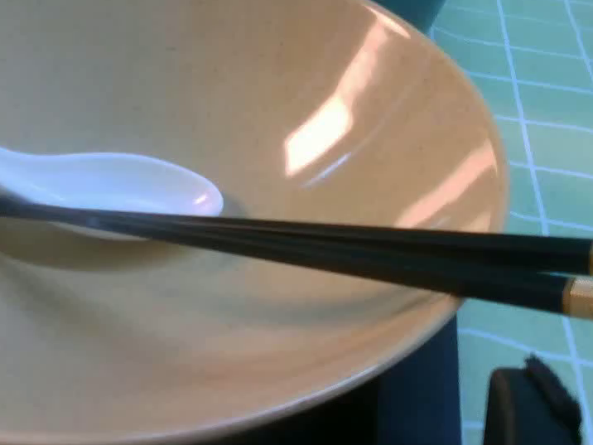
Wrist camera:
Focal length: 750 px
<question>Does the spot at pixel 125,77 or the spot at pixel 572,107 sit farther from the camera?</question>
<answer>the spot at pixel 572,107</answer>
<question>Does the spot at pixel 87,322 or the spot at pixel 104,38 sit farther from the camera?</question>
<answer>the spot at pixel 104,38</answer>
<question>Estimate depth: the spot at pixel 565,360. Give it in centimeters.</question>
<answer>27.1 centimeters</answer>
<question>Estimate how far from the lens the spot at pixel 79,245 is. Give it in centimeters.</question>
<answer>26.8 centimeters</answer>
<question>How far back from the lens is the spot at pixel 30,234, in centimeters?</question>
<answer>26.7 centimeters</answer>
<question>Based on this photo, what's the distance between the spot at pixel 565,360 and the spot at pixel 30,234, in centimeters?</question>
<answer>19.6 centimeters</answer>
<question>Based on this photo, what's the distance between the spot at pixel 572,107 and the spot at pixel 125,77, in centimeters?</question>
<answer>23.7 centimeters</answer>
